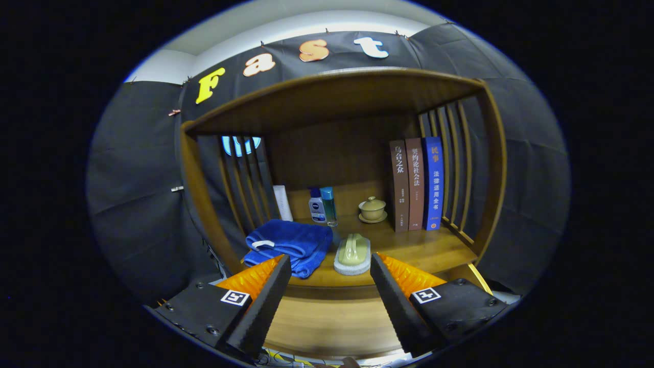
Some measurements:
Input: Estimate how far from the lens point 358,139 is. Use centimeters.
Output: Approx. 50.1 cm.
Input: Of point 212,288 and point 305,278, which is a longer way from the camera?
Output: Point 305,278.
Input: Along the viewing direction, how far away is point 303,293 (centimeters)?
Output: Approx. 25.7 cm.
